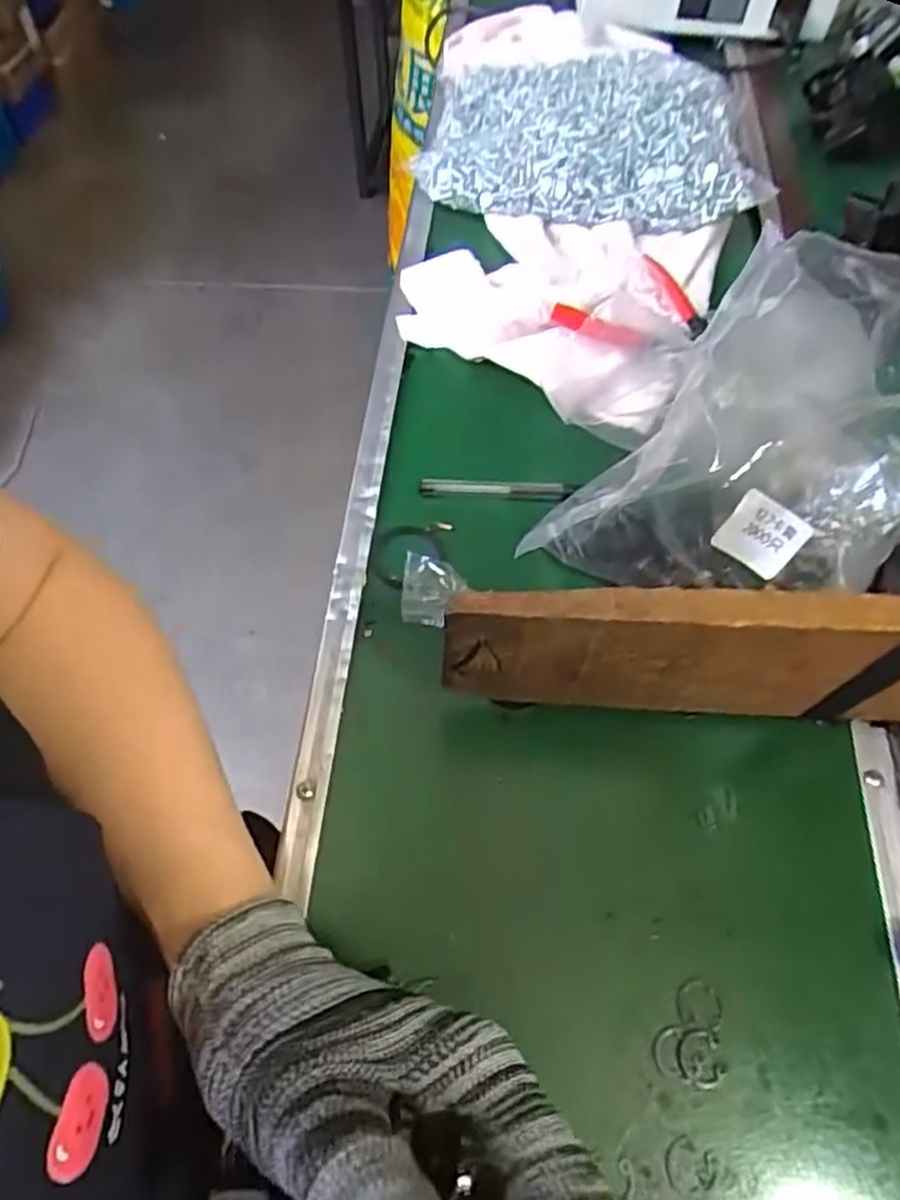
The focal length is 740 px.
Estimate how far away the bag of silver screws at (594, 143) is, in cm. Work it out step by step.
Edges: (414, 177), (766, 180)
Physical size: about 24.2 cm
Size in the image = sqrt((766 - 414)^2 + (180 - 177)^2) = 352 px
Distance = focal length * physical size / size in the image = 740 * 24.2 / 352 = 50.9 cm
